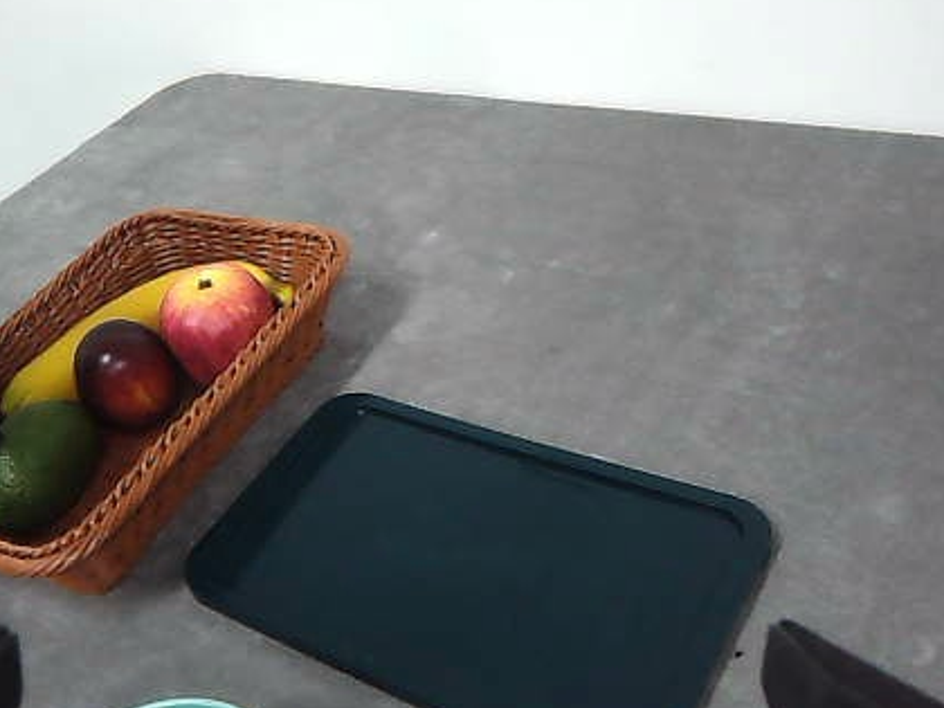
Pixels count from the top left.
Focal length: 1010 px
Would the avocado seen at (34, 461) have to shift left in the image to move horizontally toward the red-orange apple seen at (216, 318)? no
Suppose two copies of the red-orange apple seen at (216, 318) slid sideways at the same speed in opposite directions. Which way, left or right, is the one that exits the photo last going? right
